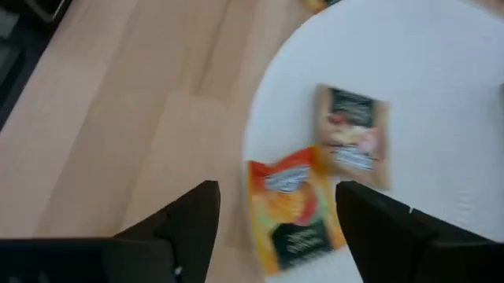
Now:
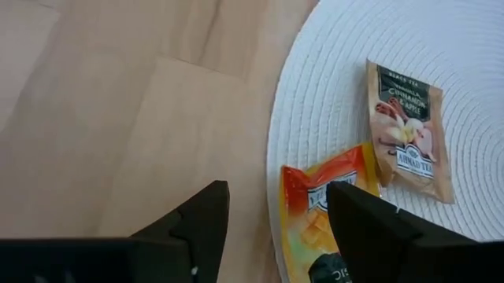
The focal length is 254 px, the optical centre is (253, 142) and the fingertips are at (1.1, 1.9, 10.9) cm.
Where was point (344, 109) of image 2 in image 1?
[299, 120]
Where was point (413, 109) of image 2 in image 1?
[358, 119]
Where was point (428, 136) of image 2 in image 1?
[371, 139]
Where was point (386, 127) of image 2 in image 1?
[332, 133]
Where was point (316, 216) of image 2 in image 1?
[277, 197]
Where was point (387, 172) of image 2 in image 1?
[327, 165]
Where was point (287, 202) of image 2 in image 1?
[253, 186]
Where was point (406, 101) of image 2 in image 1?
[352, 113]
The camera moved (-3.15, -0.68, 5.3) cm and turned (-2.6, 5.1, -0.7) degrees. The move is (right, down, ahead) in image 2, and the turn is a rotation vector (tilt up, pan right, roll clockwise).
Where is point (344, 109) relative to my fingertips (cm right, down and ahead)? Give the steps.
In image 1: (299, 120)
Lens distortion: small
Corrected for the turn = (299, 120) rotated by (2.6, -5.1, 0.7) degrees = (276, 109)
Shift in x = 276 − 344 = -68 px
Pixels from centre = 276 − 253 = 23 px
Depth = (focal length × move right − pixels from centre × move ahead) ÷ shift = (254 × (-3.15) − 23 × 5.3) ÷ (-68) = (-800.1 − 121.9) ÷ (-68) = -922 ÷ (-68) = 13.6 cm
Right of the camera = (x − centre x) × depth ÷ focal length = (344 − 253) × 13.6 ÷ 254 = 4.9 cm
Down from the camera = (y − centre y) × depth ÷ focal length = (109 − 142) × 13.6 ÷ 254 = -1.8 cm
From the fingertips = (right, down, depth) − fingertips = (4.9, -1.8, 13.6) − (1.1, 1.9, 10.9) = (3.8, -3.7, 2.7) cm
Is that point where the fingertips would close? no
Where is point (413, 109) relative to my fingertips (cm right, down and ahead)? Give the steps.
In image 1: (358, 119)
Lens distortion: small
Corrected for the turn = (358, 119) rotated by (2.6, -5.1, 0.7) degrees = (333, 109)
Shift in x = 333 − 413 = -80 px
Pixels from centre = 333 − 253 = 80 px
Depth = (focal length × move right − pixels from centre × move ahead) ÷ shift = (254 × (-3.15) − 80 × 5.3) ÷ (-80) = (-800.1 − 424) ÷ (-80) = -1224.1 ÷ (-80) = 15.3 cm
Right of the camera = (x − centre x) × depth ÷ focal length = (413 − 253) × 15.3 ÷ 254 = 9.6 cm
Down from the camera = (y − centre y) × depth ÷ focal length = (109 − 142) × 15.3 ÷ 254 = -2.0 cm
From the fingertips = (right, down, depth) − fingertips = (9.6, -2.0, 15.3) − (1.1, 1.9, 10.9) = (8.5, -3.9, 4.4) cm
Is that point where the fingertips would close? no
